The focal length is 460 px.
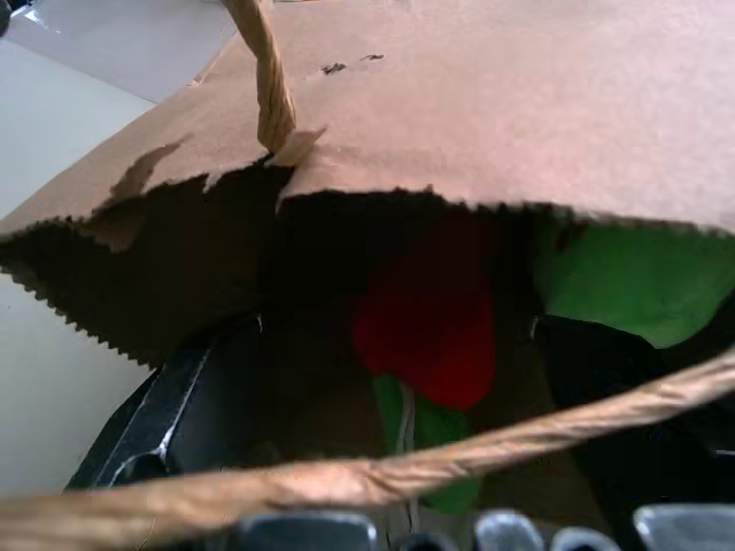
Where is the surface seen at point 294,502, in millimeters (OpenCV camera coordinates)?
(-8, 28, 56)

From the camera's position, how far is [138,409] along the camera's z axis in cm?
6.6

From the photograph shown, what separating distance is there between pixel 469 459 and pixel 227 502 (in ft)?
0.108

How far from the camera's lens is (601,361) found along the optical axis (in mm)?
78

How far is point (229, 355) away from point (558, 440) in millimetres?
56

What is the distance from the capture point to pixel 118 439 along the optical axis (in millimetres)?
65

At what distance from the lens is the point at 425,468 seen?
0.062m

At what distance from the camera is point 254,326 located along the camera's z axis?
0.095 meters

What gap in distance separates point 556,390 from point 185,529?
60 mm

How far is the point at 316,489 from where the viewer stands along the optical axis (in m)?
0.057

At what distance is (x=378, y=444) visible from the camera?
11.5 centimetres

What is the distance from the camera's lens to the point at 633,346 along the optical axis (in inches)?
3.13

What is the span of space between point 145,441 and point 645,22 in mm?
107

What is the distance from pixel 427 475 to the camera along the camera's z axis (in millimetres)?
62

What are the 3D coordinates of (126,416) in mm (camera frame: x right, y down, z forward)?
(-35, 21, 67)

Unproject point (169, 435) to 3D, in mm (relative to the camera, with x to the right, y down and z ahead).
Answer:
(-28, 23, 64)

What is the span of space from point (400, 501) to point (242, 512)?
21mm
